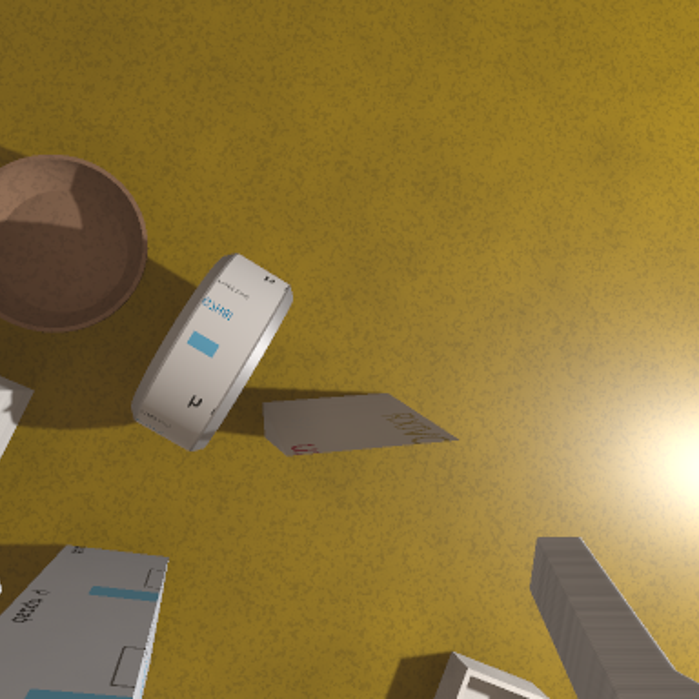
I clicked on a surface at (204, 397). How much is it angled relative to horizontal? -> 27 degrees
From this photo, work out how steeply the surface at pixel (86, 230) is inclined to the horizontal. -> 0 degrees
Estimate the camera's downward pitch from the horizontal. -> 77 degrees
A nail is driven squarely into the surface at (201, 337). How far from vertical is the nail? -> 1 degree
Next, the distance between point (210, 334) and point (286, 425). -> 6.0 cm
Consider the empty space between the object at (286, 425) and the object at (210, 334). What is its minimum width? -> 1.6 cm
